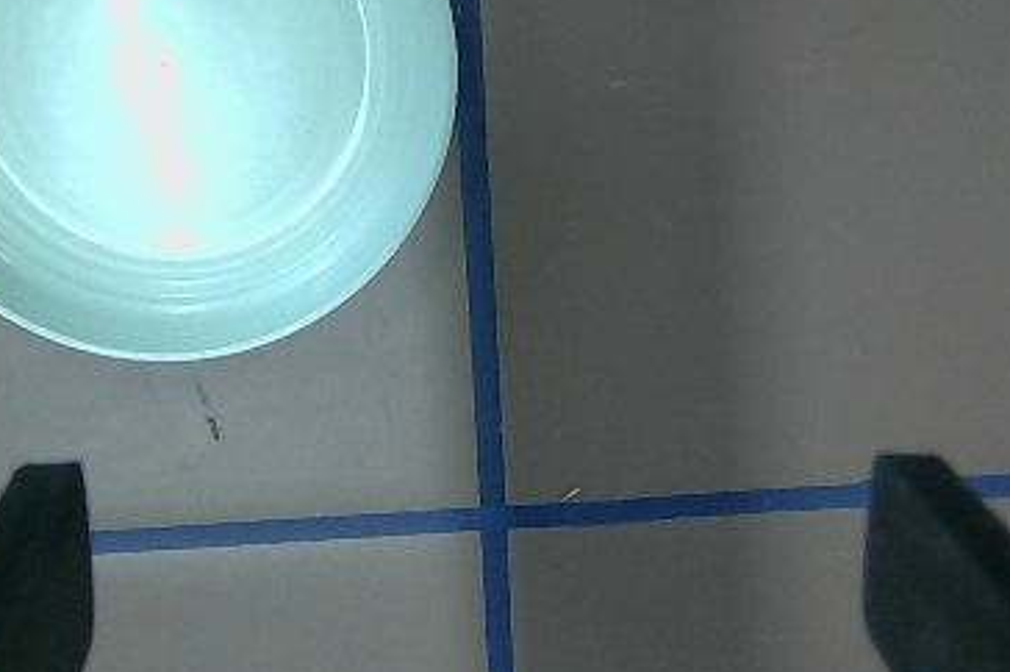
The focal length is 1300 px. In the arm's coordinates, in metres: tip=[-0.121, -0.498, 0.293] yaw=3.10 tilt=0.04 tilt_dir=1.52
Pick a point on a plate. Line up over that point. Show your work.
Plate: pixel (153, 23)
Going straight down, the gripper lands at: (437, 91)
Gap right in the picture ≈ -0.093 m
Gap up in the picture ≈ 0.022 m
Picture right, in the arm's axes = (cos(yaw), sin(yaw)) = (cos(3.10), sin(3.10)) = (-0.999, 0.042)
Picture up, in the arm's axes = (-sin(yaw), cos(yaw)) = (-0.042, -0.999)
Move = gap right × picture right + gap up × picture up = -0.093 × (-0.999, 0.042) + 0.022 × (-0.042, -0.999) = (0.092, -0.026) m
New position = tip + move = (-0.121, -0.498) + (0.092, -0.026) = (-0.029, -0.524) m
Length of the move = √(0.092² + (-0.026)²) = 0.096 m
Lined up before moving (within 0.02 m)? 0.096 ≥ 0.02, so no
